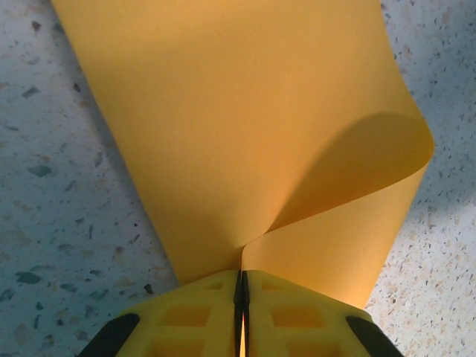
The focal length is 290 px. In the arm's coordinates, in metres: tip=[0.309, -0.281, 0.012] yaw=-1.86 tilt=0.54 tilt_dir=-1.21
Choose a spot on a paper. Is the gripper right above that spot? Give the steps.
Paper: pixel (271, 134)
Spot straight below the gripper: (239, 282)
Gap right in the picture ~ 0.010 m
Gap up in the picture ~ 0.048 m
Picture right, in the arm's axes = (cos(yaw), sin(yaw)) = (cos(-1.86), sin(-1.86)) = (-0.285, -0.958)
Picture up, in the arm's axes = (-sin(yaw), cos(yaw)) = (0.958, -0.285)
Move = gap right * picture right + gap up * picture up = 0.010 * (-0.285, -0.958) + 0.048 * (0.958, -0.285) = (0.043, -0.023) m
Target = tip + move = (0.309, -0.281) + (0.043, -0.023) = (0.352, -0.304) m
Length of the move = sqrt(0.043**2 + (-0.023)**2) = 0.049 m
Lined up (within 0.02 m)? 0.049 >= 0.02, so no
